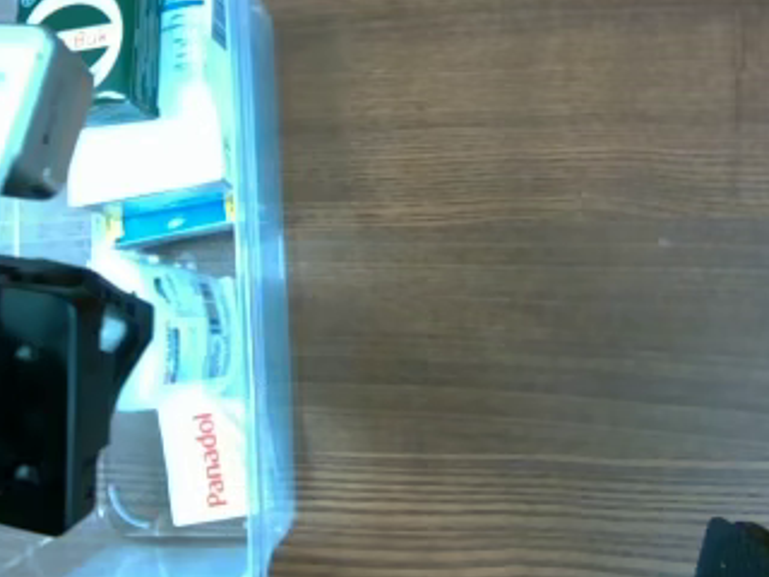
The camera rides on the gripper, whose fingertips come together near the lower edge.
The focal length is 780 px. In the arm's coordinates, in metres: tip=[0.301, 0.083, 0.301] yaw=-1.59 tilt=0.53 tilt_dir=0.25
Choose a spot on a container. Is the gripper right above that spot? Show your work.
Container: pixel (140, 573)
Spot straight below the gripper: (439, 383)
Offset right in the image ≈ -0.140 m
Offset up in the image ≈ -0.089 m
Image right, in the arm's axes = (cos(yaw), sin(yaw)) = (cos(-1.59), sin(-1.59)) = (-0.019, -1.000)
Image up, in the arm's axes = (-sin(yaw), cos(yaw)) = (1.000, -0.019)
Move = offset right × image right + offset up × image up = -0.140 × (-0.019, -1.000) + (-0.089) × (1.000, -0.019) = (-0.086, 0.142) m
Goal = tip + move = (0.301, 0.083) + (-0.086, 0.142) = (0.215, 0.225) m
Distance to move = √((-0.086)² + 0.142²) = 0.166 m
Lined up (within 0.02 m)? 0.166 ≥ 0.02, so no
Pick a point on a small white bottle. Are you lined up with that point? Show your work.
Small white bottle: pixel (193, 352)
Spot straight below the gripper: (439, 383)
Offset right in the image ≈ -0.116 m
Offset up in the image ≈ 0.016 m
Image right, in the arm's axes = (cos(yaw), sin(yaw)) = (cos(-1.59), sin(-1.59)) = (-0.019, -1.000)
Image up, in the arm's axes = (-sin(yaw), cos(yaw)) = (1.000, -0.019)
Move = offset right × image right + offset up × image up = -0.116 × (-0.019, -1.000) + 0.016 × (1.000, -0.019) = (0.018, 0.116) m
Goal = tip + move = (0.301, 0.083) + (0.018, 0.116) = (0.319, 0.199) m
Distance to move = √(0.018² + 0.116²) = 0.117 m
Lined up (within 0.02 m)? 0.117 ≥ 0.02, so no
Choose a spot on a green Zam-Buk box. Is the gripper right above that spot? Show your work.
Green Zam-Buk box: pixel (102, 8)
Spot straight below the gripper: (439, 383)
Offset right in the image ≈ -0.143 m
Offset up in the image ≈ 0.168 m
Image right, in the arm's axes = (cos(yaw), sin(yaw)) = (cos(-1.59), sin(-1.59)) = (-0.019, -1.000)
Image up, in the arm's axes = (-sin(yaw), cos(yaw)) = (1.000, -0.019)
Move = offset right × image right + offset up × image up = -0.143 × (-0.019, -1.000) + 0.168 × (1.000, -0.019) = (0.171, 0.140) m
Goal = tip + move = (0.301, 0.083) + (0.171, 0.140) = (0.472, 0.223) m
Distance to move = √(0.171² + 0.140²) = 0.221 m
Lined up (within 0.02 m)? 0.221 ≥ 0.02, so no
